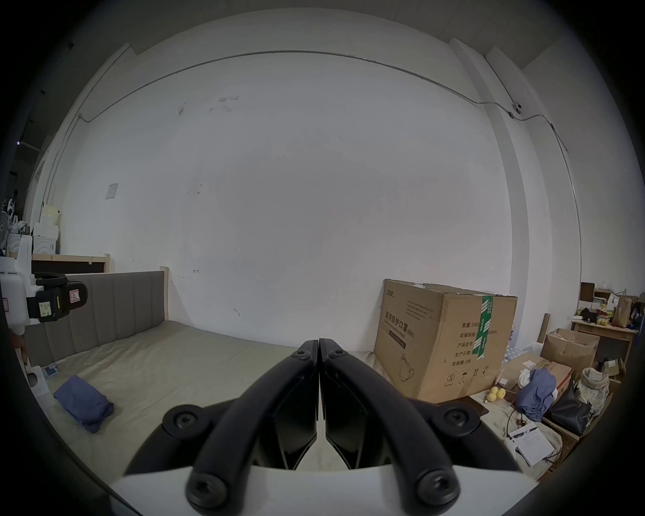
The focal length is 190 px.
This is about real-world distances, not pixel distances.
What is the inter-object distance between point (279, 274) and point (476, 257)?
59.94 inches

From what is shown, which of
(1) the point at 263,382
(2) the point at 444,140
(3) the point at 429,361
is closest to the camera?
(1) the point at 263,382

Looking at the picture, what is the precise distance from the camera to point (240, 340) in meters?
1.06

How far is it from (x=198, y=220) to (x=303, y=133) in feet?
3.14

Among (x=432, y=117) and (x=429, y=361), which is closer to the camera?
(x=429, y=361)

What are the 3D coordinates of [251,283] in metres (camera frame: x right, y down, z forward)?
(-0.446, 0.153, 1.139)

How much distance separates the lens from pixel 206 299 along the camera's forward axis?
3.662 feet

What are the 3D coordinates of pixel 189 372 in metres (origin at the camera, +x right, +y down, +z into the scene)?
(-0.580, 0.495, 0.603)

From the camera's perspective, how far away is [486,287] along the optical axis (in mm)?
1236

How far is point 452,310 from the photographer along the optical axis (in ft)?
1.90

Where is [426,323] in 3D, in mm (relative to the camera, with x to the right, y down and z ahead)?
(410, 255, 659)

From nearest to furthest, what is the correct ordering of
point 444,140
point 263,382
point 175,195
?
point 263,382 < point 175,195 < point 444,140

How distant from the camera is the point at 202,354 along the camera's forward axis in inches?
30.45

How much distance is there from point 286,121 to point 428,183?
1155mm

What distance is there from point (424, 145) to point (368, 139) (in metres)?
0.48

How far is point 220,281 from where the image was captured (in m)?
1.13

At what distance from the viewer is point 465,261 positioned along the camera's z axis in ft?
4.01

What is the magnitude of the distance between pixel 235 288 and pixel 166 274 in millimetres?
572

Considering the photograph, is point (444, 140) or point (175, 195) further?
point (444, 140)

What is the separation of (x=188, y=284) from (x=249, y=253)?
519mm

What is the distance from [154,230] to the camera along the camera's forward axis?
1095 millimetres

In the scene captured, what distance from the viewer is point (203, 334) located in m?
1.01
